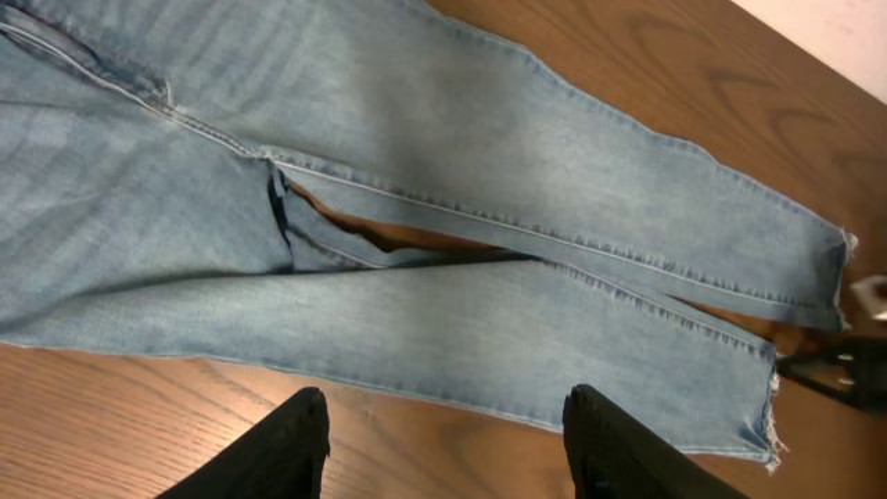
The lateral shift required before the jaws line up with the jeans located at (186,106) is 0.22 m left.
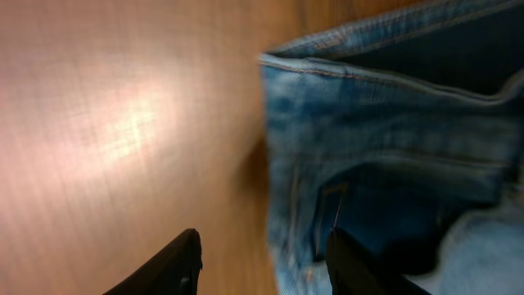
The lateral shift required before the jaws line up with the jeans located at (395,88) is 0.05 m right.
